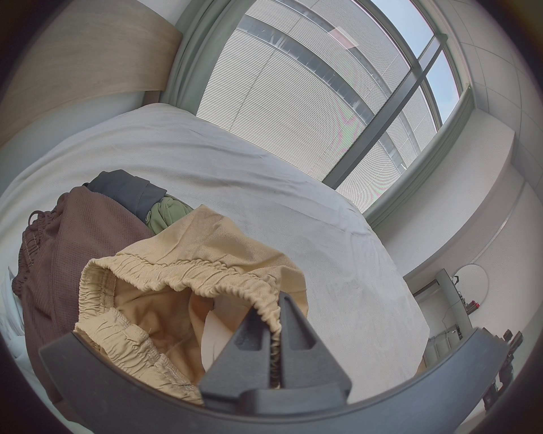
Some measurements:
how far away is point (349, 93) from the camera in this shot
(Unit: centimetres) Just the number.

90.4

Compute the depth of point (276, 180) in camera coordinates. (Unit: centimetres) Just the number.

67.1

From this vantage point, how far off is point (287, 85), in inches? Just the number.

33.1

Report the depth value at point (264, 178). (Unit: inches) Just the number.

24.1

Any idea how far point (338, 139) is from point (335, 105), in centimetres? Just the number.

30.9

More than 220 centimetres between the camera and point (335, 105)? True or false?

false

